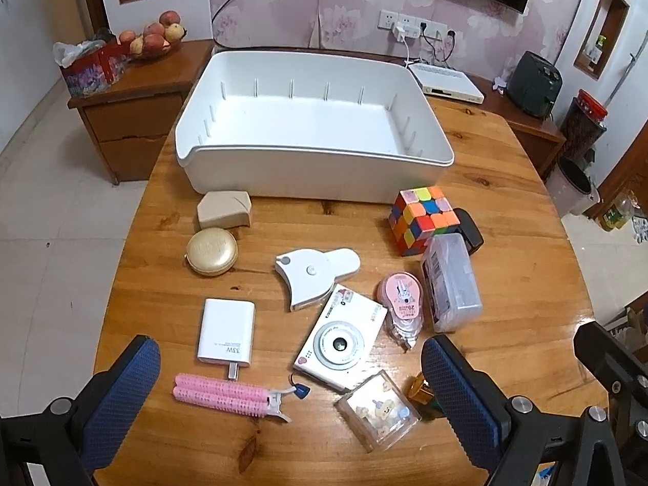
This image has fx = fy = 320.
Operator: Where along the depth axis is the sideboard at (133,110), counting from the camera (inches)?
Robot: Approx. 35.9in
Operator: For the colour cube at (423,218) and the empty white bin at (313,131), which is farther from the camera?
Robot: The empty white bin
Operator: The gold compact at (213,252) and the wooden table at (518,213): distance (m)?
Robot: Approx. 0.429m
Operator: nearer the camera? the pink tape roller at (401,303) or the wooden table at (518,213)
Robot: The pink tape roller
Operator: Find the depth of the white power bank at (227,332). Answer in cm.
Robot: Approx. 25.5cm
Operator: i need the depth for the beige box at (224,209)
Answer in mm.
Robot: Approx. 328mm
